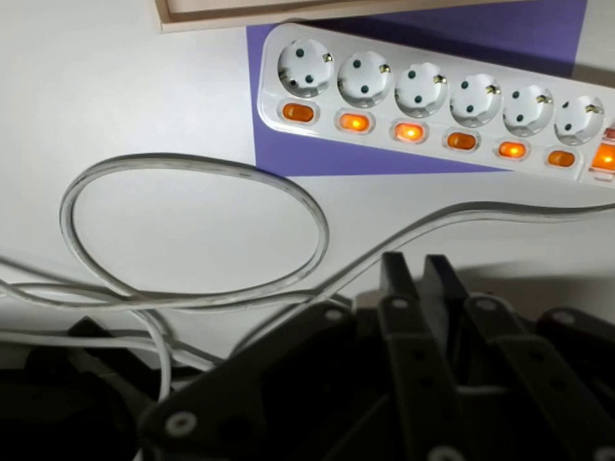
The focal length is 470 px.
Which is closest to the camera between the pale wooden tray seen at (227, 21) and the spot at (266, 297)?
pale wooden tray seen at (227, 21)
Which is closest to the camera between the lit orange plastic switch seen at (409, 132) and the spot at (598, 310)?
lit orange plastic switch seen at (409, 132)
Which is closest to the camera between the long white plastic adapter seen at (464, 105) and the spot at (145, 267)?
long white plastic adapter seen at (464, 105)
Which is closest to the camera between the spot at (425, 360) and the spot at (453, 126)?
spot at (425, 360)
